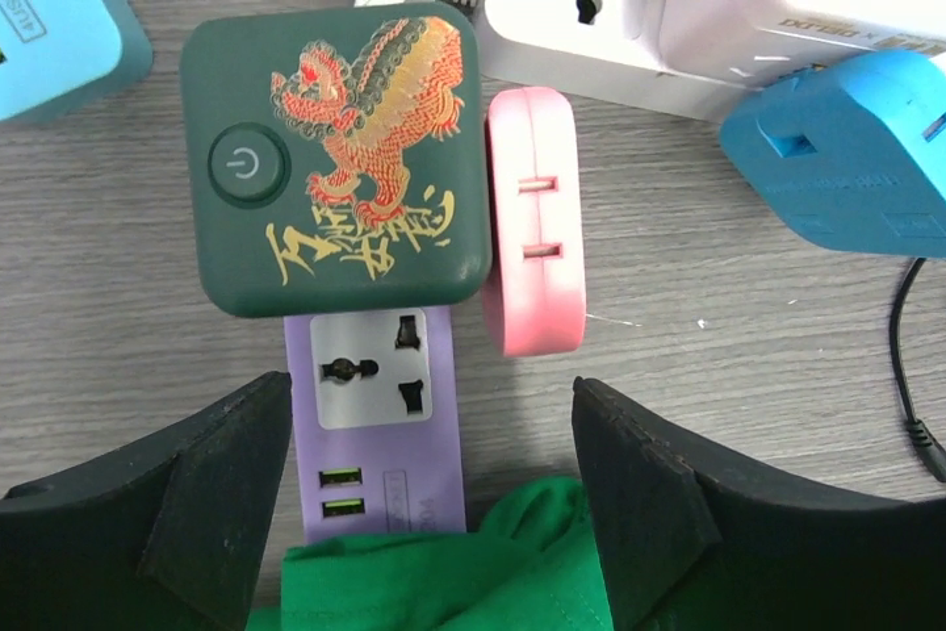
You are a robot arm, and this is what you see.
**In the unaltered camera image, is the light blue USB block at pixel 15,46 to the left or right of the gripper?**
Left.

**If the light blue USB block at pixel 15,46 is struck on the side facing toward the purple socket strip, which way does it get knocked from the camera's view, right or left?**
Left.

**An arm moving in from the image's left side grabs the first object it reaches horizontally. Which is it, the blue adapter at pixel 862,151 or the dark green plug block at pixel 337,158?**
The dark green plug block.

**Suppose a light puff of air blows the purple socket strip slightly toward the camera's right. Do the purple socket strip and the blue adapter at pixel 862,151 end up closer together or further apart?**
Closer together.

